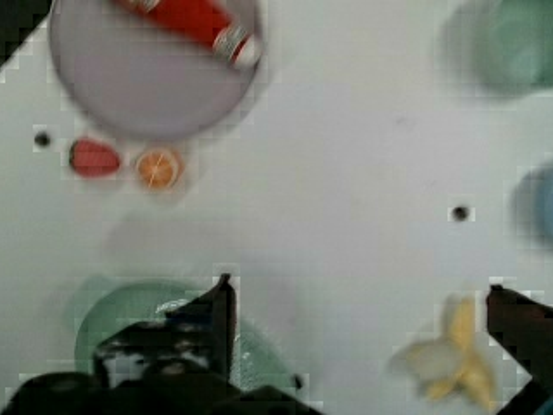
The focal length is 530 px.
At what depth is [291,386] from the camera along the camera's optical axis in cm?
63.1

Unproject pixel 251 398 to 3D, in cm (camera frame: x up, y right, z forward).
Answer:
(-3.0, -0.4, 8.3)

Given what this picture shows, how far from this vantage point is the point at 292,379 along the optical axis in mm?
632

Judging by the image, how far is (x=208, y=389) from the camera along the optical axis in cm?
9.4

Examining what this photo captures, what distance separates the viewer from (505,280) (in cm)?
65.0

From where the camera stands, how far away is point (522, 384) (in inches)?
25.40

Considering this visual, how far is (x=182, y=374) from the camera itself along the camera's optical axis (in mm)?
98

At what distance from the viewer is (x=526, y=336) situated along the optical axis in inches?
6.02

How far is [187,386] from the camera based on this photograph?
0.311ft

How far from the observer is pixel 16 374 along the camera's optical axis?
0.612 metres
